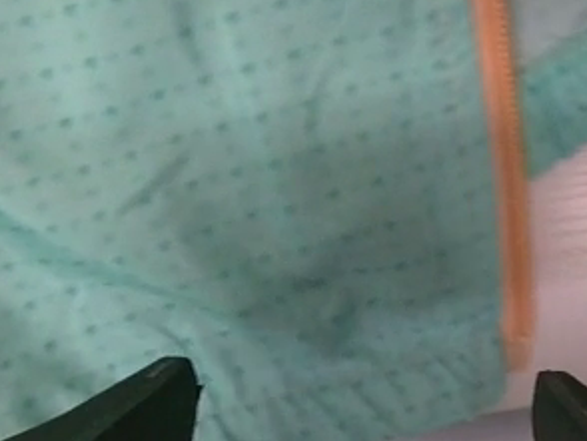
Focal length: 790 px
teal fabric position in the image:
(154, 106)
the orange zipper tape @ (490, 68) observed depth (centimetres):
16.1
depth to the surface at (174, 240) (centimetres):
17.6
